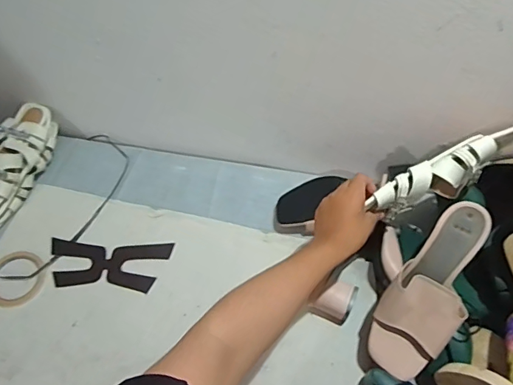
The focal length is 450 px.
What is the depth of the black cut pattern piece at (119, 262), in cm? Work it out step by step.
Opposite edges: (50, 248), (172, 253)
Real size ≈ 20.9 cm
Size in pixels = √((172 − 50)² + (253 − 248)²) = 122 px
Depth = focal length × real size ÷ size in pixels = 450 × 20.9 ÷ 122 = 77.1 cm
